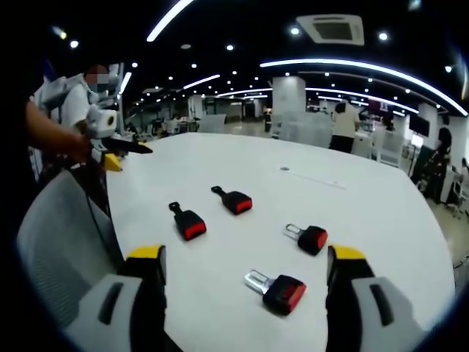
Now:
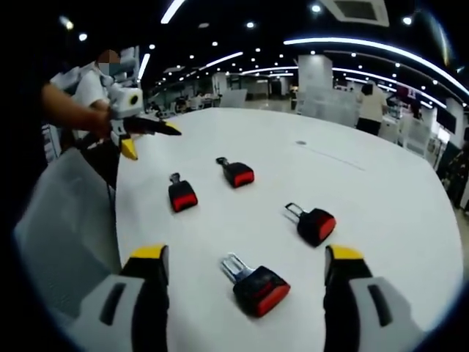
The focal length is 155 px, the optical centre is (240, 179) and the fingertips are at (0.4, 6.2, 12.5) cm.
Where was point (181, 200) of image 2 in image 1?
[191, 229]
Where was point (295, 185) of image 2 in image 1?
[287, 208]
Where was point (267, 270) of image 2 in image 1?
[286, 277]
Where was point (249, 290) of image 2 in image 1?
[276, 294]
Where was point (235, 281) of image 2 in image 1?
[260, 291]
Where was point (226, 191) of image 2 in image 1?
[228, 218]
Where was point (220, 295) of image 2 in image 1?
[248, 304]
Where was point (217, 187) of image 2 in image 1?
[219, 214]
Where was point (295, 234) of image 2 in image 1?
[297, 248]
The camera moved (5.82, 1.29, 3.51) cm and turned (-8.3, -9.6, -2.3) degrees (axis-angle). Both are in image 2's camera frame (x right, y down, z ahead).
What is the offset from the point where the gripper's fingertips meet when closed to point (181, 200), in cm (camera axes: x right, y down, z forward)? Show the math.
Match in image 1: (191, 229)
Lens distortion: small
With the camera's turn undone = (191, 229) rotated by (8.3, 9.6, 2.3) degrees = (218, 202)
Parallax in x = 218 - 181 = 37 px
Pixels from centre = 218 - 240 = -22 px
Depth = (focal length × move right - pixels from centre × move ahead) / parallax = (155 × 5.82 - (-22) × 3.51) / 37 = (902.1 - (-77.22)) / 37 = 979.32 / 37 = 26.5 cm
Right of the camera ≈ -10.7 cm
Down from the camera ≈ 3.8 cm
From the fingertips = (right, down, depth) - fingertips = (-10.7, 3.8, 26.5) - (0.4, 6.2, 12.5) = (-11.1, -2.4, 14.0) cm
Between the fingers? no
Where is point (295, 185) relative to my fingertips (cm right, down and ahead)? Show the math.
Match in image 1: (287, 208)
Lens distortion: small
With the camera's turn undone = (287, 208) rotated by (8.3, 9.6, 2.3) degrees = (315, 189)
Parallax in x = 315 - 295 = 20 px
Pixels from centre = 315 - 240 = 75 px
Depth = (focal length × move right - pixels from centre × move ahead) / parallax = (155 × 5.82 - 75 × 3.51) / 20 = (902.1 - 263.25) / 20 = 638.85 / 20 = 31.9 cm
Right of the camera ≈ 12.0 cm
Down from the camera ≈ 1.2 cm
From the fingertips = (right, down, depth) - fingertips = (12.0, 1.2, 31.9) - (0.4, 6.2, 12.5) = (11.6, -5.0, 19.4) cm
Between the fingers? no
